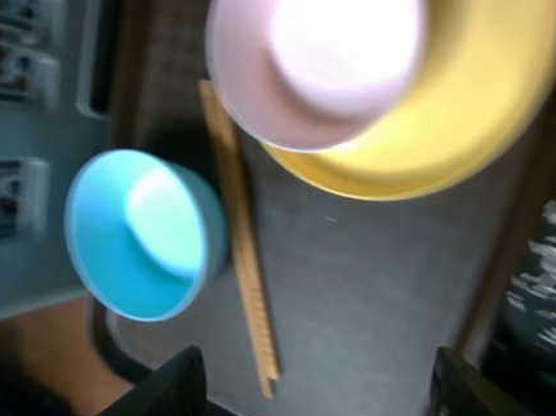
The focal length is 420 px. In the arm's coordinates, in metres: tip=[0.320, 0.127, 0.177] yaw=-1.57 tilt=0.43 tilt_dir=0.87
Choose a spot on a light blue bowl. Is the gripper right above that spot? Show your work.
Light blue bowl: pixel (143, 210)
Going straight down, the gripper lands at: (410, 242)
Gap right in the picture ~ -0.211 m
Gap up in the picture ~ 0.012 m
Picture right, in the arm's axes = (cos(yaw), sin(yaw)) = (cos(-1.57), sin(-1.57)) = (0.001, -1.000)
Picture up, in the arm's axes = (-sin(yaw), cos(yaw)) = (1.000, 0.001)
Move = gap right * picture right + gap up * picture up = -0.211 * (0.001, -1.000) + 0.012 * (1.000, 0.001) = (0.012, 0.211) m
New position = tip + move = (0.320, 0.127) + (0.012, 0.211) = (0.332, 0.338) m
Distance to move = sqrt(0.012**2 + 0.211**2) = 0.211 m
Lined up (within 0.02 m)? 0.211 >= 0.02, so no
